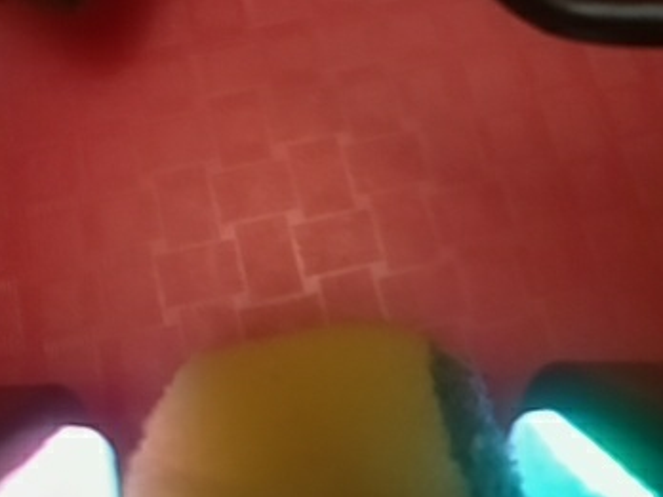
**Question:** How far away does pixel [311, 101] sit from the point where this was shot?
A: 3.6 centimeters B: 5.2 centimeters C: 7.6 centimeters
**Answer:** C: 7.6 centimeters

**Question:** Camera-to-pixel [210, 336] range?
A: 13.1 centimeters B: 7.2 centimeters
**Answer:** B: 7.2 centimeters

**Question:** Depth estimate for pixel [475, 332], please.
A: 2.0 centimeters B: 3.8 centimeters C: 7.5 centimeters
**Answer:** C: 7.5 centimeters

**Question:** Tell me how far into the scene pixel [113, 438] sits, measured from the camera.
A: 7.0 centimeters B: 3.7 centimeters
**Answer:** A: 7.0 centimeters

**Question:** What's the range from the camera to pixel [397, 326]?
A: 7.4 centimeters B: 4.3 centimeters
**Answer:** A: 7.4 centimeters

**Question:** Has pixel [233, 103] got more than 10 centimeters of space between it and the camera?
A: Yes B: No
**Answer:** B: No

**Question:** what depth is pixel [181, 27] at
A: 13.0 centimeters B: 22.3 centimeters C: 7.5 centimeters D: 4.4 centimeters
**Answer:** C: 7.5 centimeters

